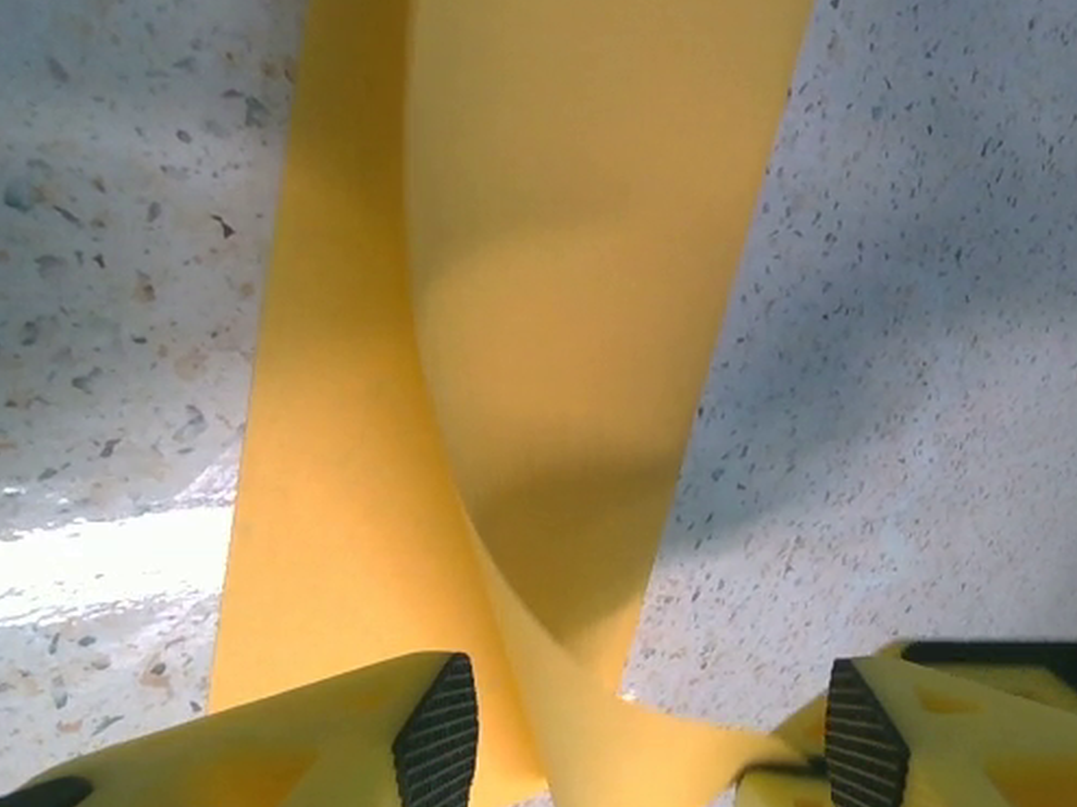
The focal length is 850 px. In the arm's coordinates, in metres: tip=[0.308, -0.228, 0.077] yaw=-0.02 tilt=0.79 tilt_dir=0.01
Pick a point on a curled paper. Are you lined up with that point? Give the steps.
Curled paper: at (575, 294)
Where the gripper would land, going straight down: (358, 467)
Offset right in the picture ≈ 0.046 m
Offset up in the picture ≈ 0.018 m
Picture right, in the arm's axes = (cos(yaw), sin(yaw)) = (cos(-0.02), sin(-0.02)) = (1.000, -0.020)
Picture up, in the arm's axes = (-sin(yaw), cos(yaw)) = (0.020, 1.000)
Move = offset right × picture right + offset up × picture up = 0.046 × (1.000, -0.020) + 0.018 × (0.020, 1.000) = (0.046, 0.017) m
Target = tip + move = (0.308, -0.228) + (0.046, 0.017) = (0.354, -0.211) m
Distance to move = √(0.046² + 0.017²) = 0.049 m
Lined up (within 0.02 m)? 0.049 ≥ 0.02, so no
